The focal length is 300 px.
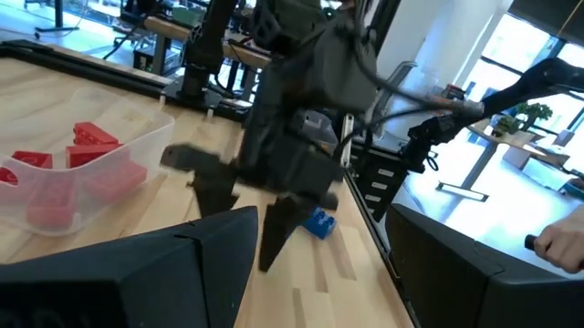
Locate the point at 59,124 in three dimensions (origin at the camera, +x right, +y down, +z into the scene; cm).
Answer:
(-36.4, -6.6, 45.2)

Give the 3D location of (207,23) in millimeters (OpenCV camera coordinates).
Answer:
(-176, -289, 589)

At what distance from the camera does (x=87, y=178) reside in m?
0.27

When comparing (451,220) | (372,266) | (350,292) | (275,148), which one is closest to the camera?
(275,148)

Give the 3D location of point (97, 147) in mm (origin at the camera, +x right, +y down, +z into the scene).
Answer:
(-251, -25, 371)

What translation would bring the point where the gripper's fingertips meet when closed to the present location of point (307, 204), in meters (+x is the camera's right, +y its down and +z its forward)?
(0.002, 0.018, 0.183)

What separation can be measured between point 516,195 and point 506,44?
7.337 ft

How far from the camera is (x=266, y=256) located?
0.30 meters

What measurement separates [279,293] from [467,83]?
16.838 ft

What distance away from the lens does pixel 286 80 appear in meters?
0.26

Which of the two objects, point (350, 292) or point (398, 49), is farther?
point (398, 49)

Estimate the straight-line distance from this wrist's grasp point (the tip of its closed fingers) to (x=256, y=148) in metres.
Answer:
0.17

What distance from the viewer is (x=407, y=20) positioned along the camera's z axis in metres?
4.19

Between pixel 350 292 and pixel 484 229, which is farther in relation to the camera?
pixel 484 229

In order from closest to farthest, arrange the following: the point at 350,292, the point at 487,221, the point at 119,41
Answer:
the point at 350,292, the point at 487,221, the point at 119,41

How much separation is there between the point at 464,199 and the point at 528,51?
2723 mm

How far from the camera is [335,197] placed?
1.064 ft

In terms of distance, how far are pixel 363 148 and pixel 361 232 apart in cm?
36.4

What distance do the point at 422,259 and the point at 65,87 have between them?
0.71 m

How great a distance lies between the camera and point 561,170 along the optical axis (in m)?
4.28

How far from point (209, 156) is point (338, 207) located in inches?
12.66

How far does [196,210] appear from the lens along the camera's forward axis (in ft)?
1.26

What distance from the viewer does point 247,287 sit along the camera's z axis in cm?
30.4

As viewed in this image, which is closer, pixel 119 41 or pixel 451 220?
pixel 451 220

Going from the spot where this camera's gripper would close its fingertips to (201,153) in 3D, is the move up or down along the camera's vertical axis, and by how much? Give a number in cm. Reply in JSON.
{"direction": "up", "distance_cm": 3.0}

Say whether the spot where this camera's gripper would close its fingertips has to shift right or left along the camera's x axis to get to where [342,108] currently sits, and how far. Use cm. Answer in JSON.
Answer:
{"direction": "right", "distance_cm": 2.7}

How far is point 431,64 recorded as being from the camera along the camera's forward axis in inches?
163.98
